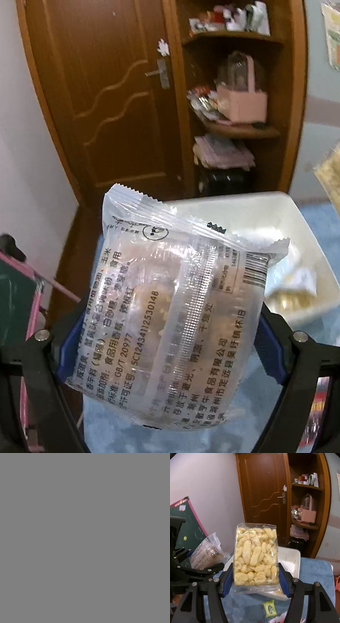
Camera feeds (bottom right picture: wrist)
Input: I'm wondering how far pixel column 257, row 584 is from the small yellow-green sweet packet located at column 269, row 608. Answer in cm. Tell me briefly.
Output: It comes to 23.8 centimetres.
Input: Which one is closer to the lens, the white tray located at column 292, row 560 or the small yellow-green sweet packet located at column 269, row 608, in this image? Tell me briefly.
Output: The small yellow-green sweet packet is nearer.
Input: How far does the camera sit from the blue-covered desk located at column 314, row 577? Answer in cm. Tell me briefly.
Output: It's about 28.5 centimetres away.
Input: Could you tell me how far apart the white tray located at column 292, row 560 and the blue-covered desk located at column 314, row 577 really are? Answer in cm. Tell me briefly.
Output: It comes to 16.4 centimetres.
